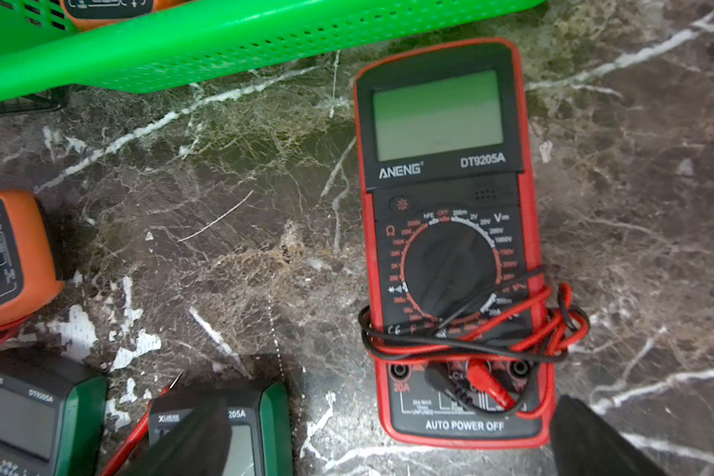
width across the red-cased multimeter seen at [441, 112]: 8.4 cm.
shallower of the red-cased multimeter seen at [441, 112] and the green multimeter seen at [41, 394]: The red-cased multimeter.
